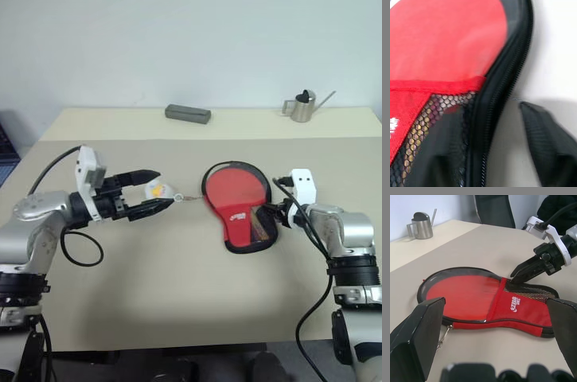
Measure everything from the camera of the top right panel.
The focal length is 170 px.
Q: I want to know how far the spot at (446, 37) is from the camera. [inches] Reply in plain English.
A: The spot at (446, 37) has a depth from the camera of 5.0 in.
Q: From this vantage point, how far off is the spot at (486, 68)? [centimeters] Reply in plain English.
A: The spot at (486, 68) has a depth from the camera of 10.5 cm.
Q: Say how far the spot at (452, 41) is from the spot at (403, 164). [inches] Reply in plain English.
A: Going straight from the spot at (452, 41) to the spot at (403, 164) covers 3.6 in.
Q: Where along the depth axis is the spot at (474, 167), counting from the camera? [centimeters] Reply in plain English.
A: From where the picture was taken, the spot at (474, 167) is about 8.6 cm away.
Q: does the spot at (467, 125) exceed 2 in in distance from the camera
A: Yes.
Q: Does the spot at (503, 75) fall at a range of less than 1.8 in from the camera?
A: No.
